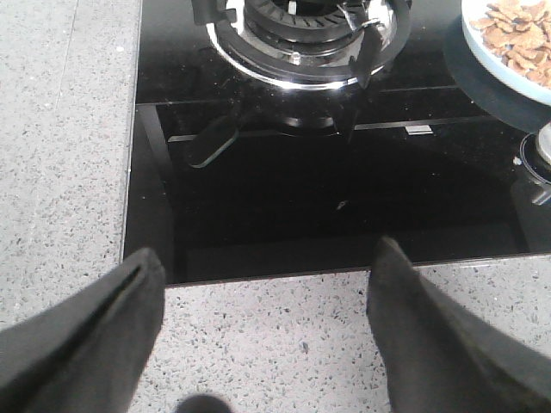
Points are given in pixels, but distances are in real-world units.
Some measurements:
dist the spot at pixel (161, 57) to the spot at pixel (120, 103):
0.06 m
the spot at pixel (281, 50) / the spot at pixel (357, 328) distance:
0.22 m
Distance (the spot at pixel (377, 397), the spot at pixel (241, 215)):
0.14 m
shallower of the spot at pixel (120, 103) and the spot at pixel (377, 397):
The spot at pixel (377, 397)
